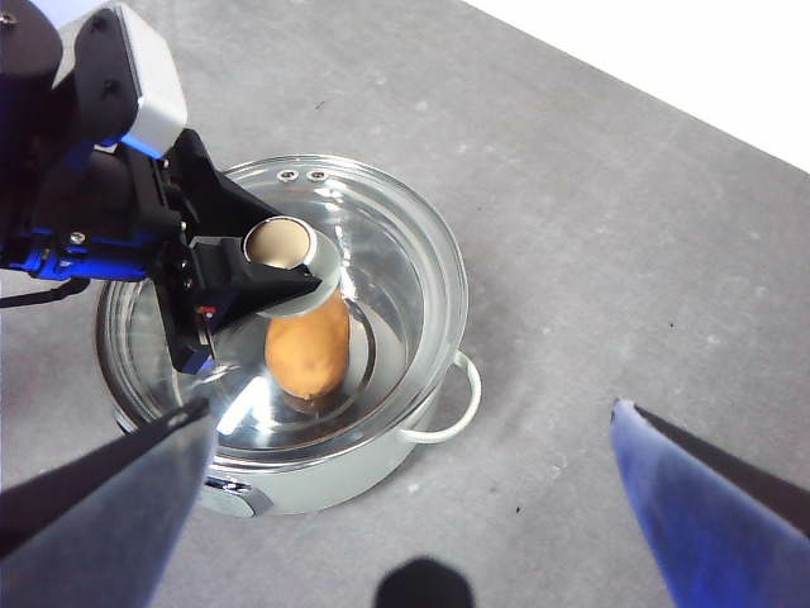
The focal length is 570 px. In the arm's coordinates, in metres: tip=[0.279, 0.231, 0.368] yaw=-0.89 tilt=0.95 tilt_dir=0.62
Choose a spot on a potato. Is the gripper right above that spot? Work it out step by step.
Potato: at (306, 346)
Spot straight below the gripper: (367, 592)
Offset right in the picture ≈ -0.054 m
Offset up in the picture ≈ 0.145 m
Picture right, in the arm's axes = (cos(yaw), sin(yaw)) = (cos(-0.89), sin(-0.89)) = (0.629, -0.777)
Picture up, in the arm's axes = (-sin(yaw), cos(yaw)) = (0.777, 0.629)
Move = offset right × picture right + offset up × picture up = -0.054 × (0.629, -0.777) + 0.145 × (0.777, 0.629) = (0.079, 0.133) m
Target = tip + move = (0.279, 0.231) + (0.079, 0.133) = (0.358, 0.364) m
Length of the move = √(0.079² + 0.133²) = 0.155 m
Lined up (within 0.02 m)? 0.155 ≥ 0.02, so no
